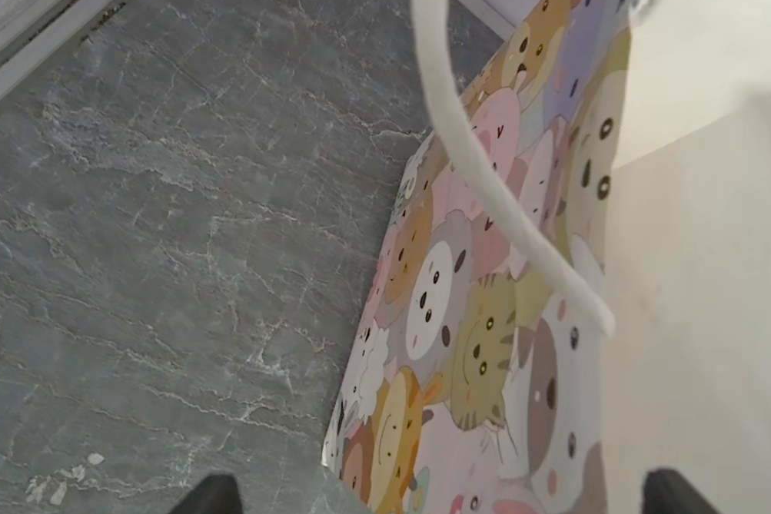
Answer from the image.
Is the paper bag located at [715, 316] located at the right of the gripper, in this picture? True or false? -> true
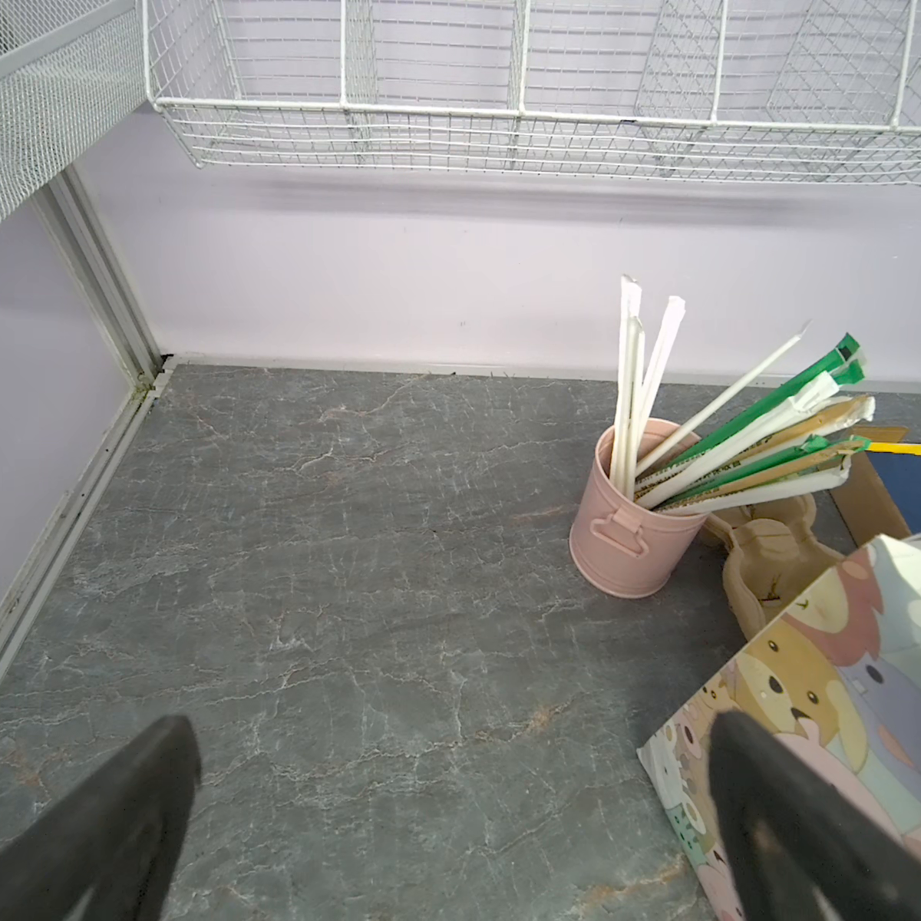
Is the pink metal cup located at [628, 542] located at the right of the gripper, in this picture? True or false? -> true
